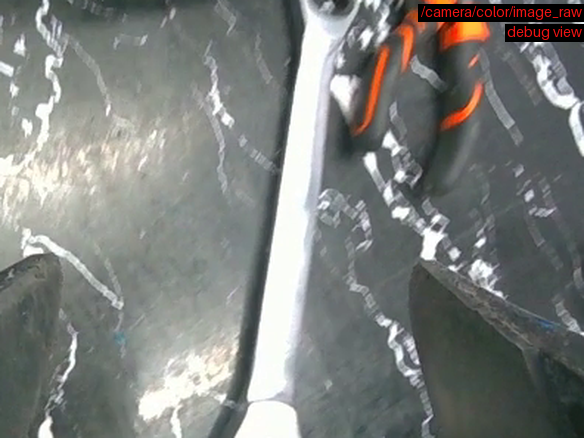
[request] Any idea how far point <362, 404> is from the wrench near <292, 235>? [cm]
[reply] Estimated: 7.5cm.
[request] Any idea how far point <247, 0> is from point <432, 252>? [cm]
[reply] Approximately 13.8cm.
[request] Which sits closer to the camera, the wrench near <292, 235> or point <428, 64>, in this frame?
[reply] The wrench near <292, 235> is closest.
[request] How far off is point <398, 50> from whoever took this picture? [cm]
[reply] Close to 27.9cm.
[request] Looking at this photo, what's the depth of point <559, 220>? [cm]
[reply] Estimated at 34.2cm.
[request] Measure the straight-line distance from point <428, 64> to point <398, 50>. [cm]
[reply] They're about 3.9cm apart.
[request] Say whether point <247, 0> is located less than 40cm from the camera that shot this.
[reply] Yes
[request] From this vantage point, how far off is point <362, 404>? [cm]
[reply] It's about 26.3cm away.
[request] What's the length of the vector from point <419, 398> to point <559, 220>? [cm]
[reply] Around 13.0cm.
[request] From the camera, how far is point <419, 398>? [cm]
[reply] Its depth is about 27.8cm.
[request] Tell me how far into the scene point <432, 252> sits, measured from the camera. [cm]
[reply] 29.5cm or so.
